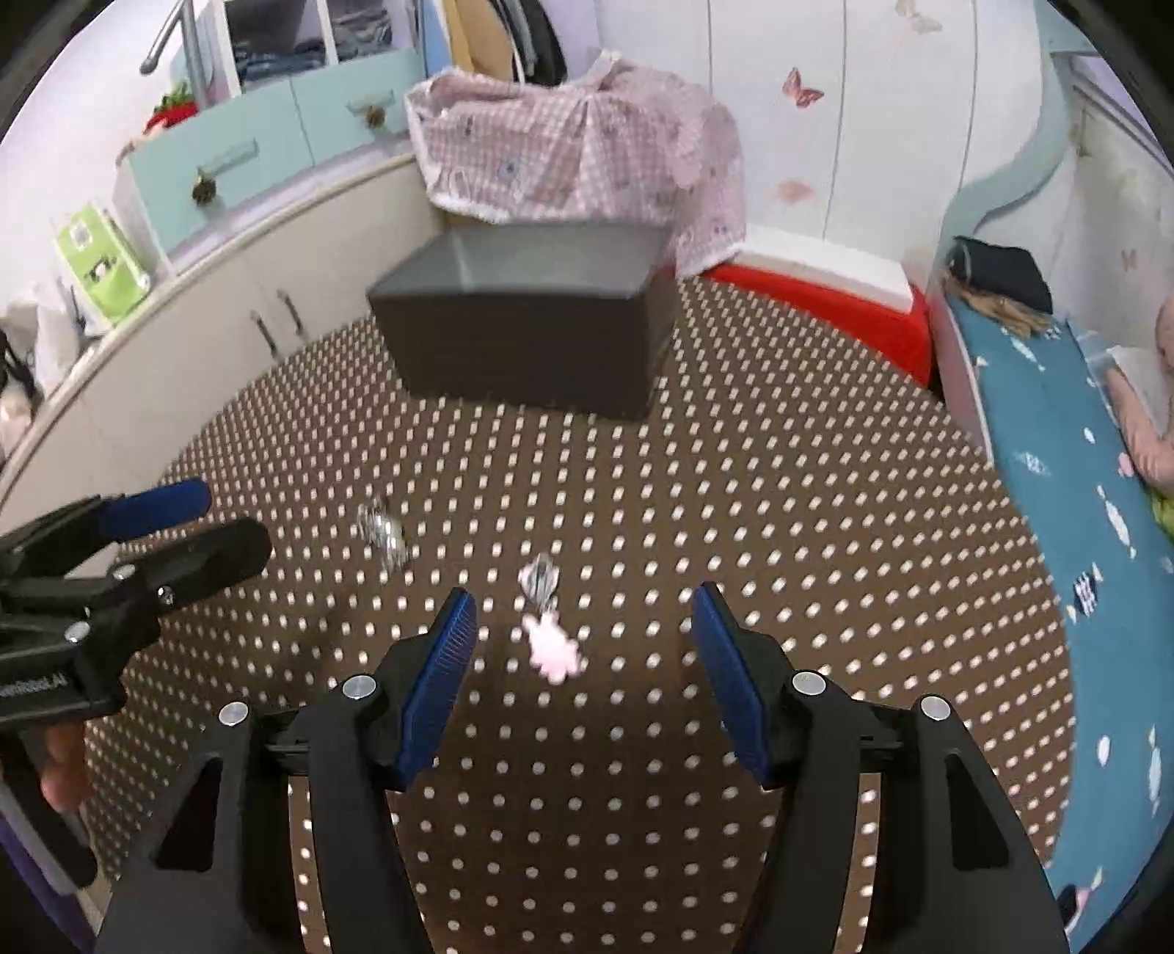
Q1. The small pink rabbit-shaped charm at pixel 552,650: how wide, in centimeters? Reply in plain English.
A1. A grasp on the small pink rabbit-shaped charm at pixel 552,650 requires a jaw opening of about 1.6 cm.

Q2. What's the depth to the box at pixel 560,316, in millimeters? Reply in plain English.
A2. The camera sees the box at pixel 560,316 at a depth of 180 mm.

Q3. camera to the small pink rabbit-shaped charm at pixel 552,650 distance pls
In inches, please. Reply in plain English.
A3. The small pink rabbit-shaped charm at pixel 552,650 lies at roughly 5.9 in from the camera.

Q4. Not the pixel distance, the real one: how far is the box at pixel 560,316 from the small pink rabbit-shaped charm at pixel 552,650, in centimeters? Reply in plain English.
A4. The Euclidean distance from the box at pixel 560,316 to the small pink rabbit-shaped charm at pixel 552,650 measures 13.1 cm.

